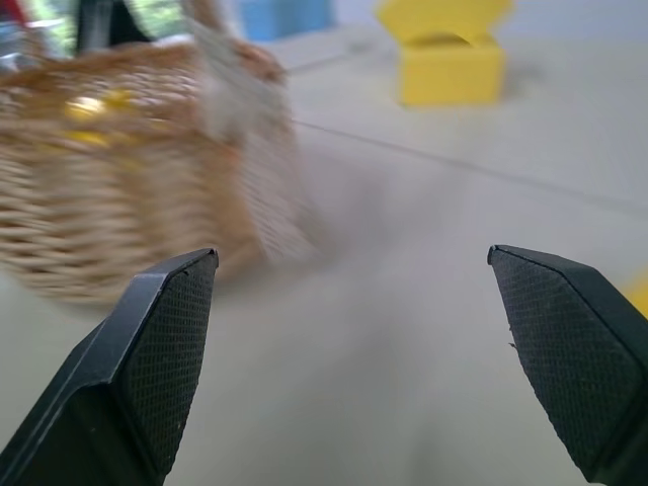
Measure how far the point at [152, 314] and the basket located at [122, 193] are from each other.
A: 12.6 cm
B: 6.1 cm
A

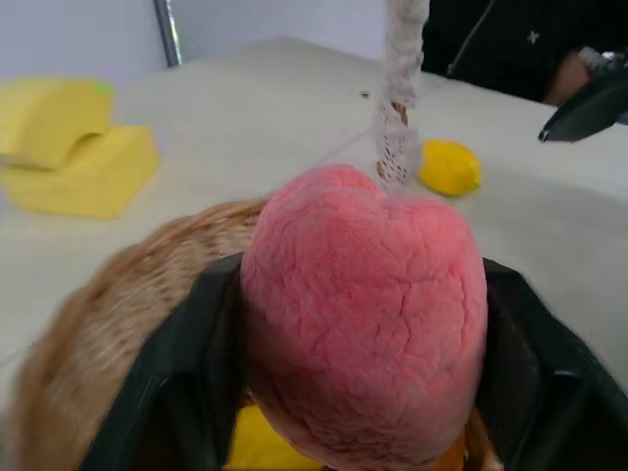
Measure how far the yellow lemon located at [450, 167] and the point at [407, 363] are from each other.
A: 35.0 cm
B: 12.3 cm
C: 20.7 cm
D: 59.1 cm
A

